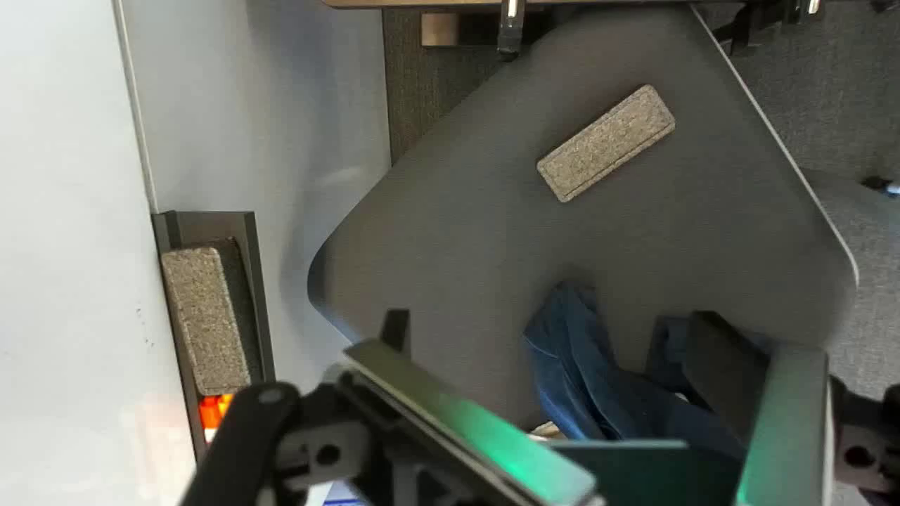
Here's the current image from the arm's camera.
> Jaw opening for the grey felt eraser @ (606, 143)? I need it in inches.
2.0
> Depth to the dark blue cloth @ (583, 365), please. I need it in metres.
0.547
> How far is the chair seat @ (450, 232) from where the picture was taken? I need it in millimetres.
556
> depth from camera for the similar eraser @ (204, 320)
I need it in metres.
0.448
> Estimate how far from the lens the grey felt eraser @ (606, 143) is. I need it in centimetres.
50.7
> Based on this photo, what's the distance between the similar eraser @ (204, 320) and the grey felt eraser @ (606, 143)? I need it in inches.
16.0
